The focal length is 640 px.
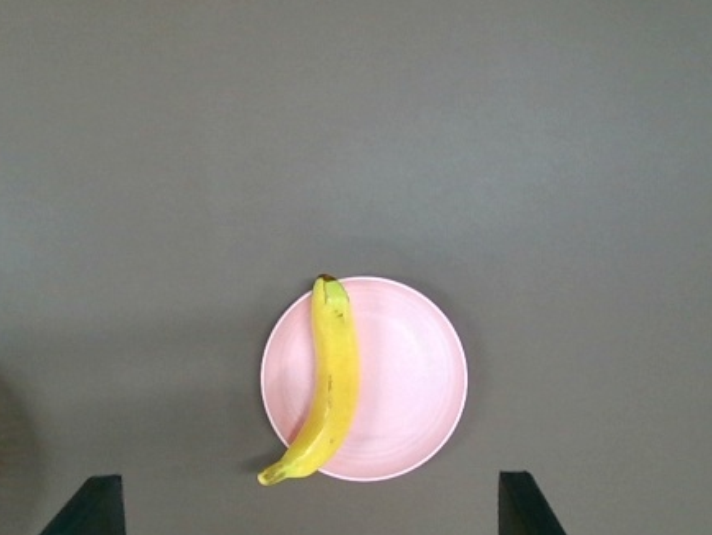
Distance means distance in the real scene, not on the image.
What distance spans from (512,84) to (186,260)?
1.189 feet

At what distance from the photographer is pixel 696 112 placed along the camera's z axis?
0.608 metres

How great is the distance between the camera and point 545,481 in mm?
633

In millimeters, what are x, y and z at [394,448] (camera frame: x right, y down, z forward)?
(38, 177, 624)

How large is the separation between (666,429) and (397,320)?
287 mm

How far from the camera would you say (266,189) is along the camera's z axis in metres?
0.622

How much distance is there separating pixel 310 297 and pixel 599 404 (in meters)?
0.303

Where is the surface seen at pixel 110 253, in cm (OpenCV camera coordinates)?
(-24.4, -1.4, 62.9)

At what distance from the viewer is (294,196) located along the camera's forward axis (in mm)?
622

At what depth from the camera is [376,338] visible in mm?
621

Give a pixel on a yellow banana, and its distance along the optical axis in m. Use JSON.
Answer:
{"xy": [330, 384], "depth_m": 0.592}

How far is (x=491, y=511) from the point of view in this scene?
636mm

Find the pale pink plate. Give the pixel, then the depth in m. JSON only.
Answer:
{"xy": [407, 384], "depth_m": 0.622}

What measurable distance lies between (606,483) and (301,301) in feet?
1.154

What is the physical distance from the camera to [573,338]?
0.624 m

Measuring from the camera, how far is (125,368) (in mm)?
636
